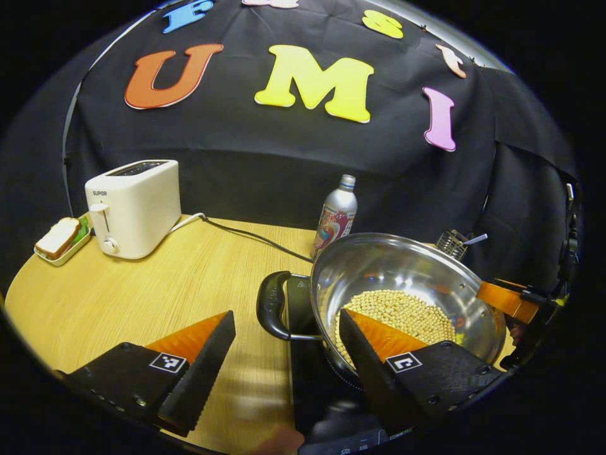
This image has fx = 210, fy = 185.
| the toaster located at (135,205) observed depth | 23 centimetres |
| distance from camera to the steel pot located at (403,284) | 28 centimetres |
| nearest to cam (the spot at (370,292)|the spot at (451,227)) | the spot at (370,292) |
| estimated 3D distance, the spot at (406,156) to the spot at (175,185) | 68 centimetres |
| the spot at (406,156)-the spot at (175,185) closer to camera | the spot at (175,185) |
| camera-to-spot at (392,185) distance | 62 centimetres |
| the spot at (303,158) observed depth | 55 centimetres |
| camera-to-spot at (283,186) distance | 58 centimetres |
